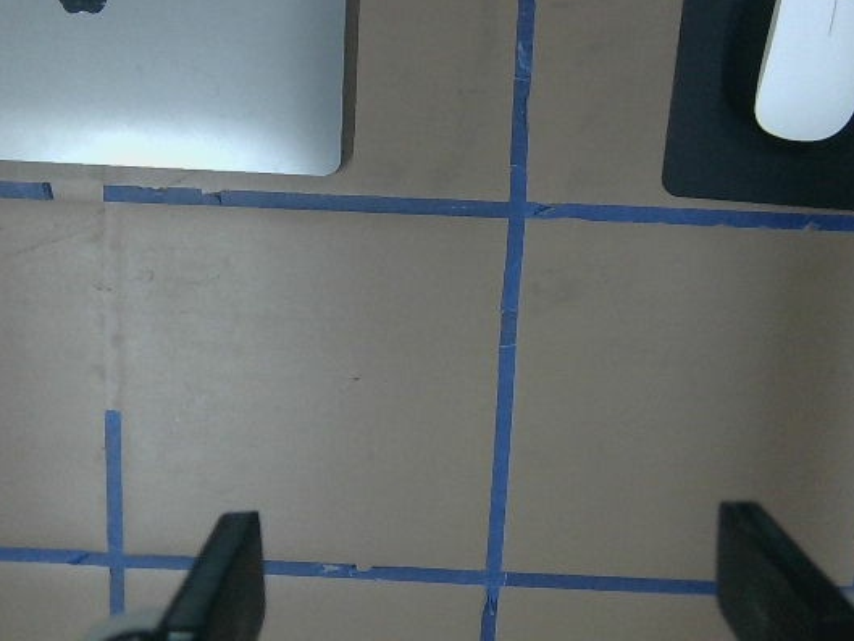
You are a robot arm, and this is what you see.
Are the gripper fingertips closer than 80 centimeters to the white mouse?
Yes
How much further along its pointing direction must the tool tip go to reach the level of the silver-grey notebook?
29.1 centimeters
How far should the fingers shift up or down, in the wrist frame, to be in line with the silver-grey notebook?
Up 16.4 centimeters
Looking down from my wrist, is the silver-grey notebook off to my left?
Yes
